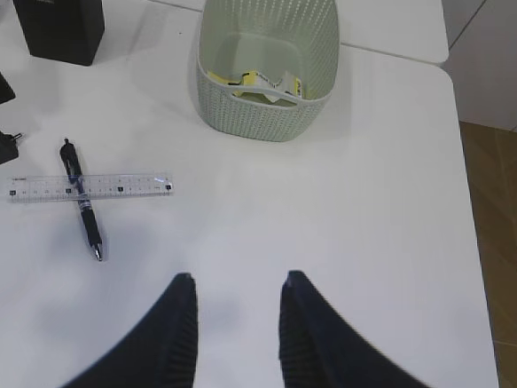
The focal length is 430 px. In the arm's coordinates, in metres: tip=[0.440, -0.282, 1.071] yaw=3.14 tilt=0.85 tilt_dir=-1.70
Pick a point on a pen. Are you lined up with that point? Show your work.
Pen: pixel (68, 156)
Going straight down, the gripper lands at: (185, 355)
Gap right in the image ≈ -0.128 m
Gap up in the image ≈ 0.199 m
Image right, in the arm's axes = (cos(yaw), sin(yaw)) = (cos(3.14), sin(3.14)) = (-1.000, 0.002)
Image up, in the arm's axes = (-sin(yaw), cos(yaw)) = (-0.002, -1.000)
Move = gap right · image right + gap up · image up = -0.128 · (-1.000, 0.002) + 0.199 · (-0.002, -1.000) = (0.128, -0.199) m
New position = tip + move = (0.440, -0.282) + (0.128, -0.199) = (0.568, -0.481) m
Length of the move = √(0.128² + (-0.199)²) = 0.237 m
Lined up (within 0.02 m)? 0.237 ≥ 0.02, so no
